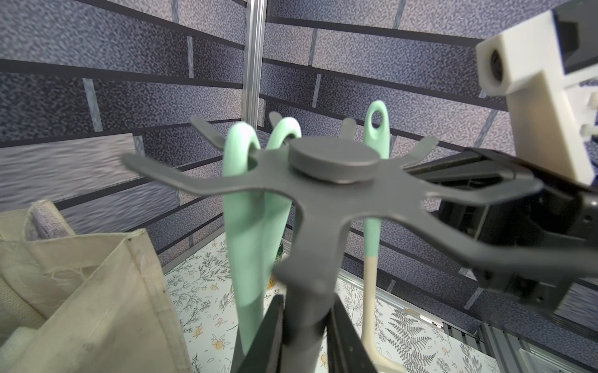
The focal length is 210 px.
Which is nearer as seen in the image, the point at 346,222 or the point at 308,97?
the point at 346,222

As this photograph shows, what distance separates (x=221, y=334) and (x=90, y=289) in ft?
1.10

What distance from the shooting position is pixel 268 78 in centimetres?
56.2

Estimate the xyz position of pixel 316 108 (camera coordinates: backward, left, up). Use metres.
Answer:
(-0.527, -0.037, 0.182)

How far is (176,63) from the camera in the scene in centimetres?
40.2

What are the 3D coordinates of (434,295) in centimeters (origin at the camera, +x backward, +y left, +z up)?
(-54.7, -34.4, -26.8)

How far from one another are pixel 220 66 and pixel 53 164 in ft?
1.13

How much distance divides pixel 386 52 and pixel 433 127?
0.17 meters

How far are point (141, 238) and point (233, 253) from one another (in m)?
0.11

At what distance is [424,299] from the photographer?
562mm

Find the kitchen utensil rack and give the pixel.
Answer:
[324,184]

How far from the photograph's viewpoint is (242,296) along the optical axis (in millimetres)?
89

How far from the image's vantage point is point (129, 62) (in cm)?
33.6

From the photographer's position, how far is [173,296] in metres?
0.43

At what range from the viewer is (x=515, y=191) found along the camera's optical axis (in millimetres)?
111

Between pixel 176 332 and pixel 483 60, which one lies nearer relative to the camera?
pixel 483 60

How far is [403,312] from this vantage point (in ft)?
1.64

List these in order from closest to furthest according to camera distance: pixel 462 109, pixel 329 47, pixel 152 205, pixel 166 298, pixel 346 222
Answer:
pixel 346 222 < pixel 166 298 < pixel 462 109 < pixel 152 205 < pixel 329 47
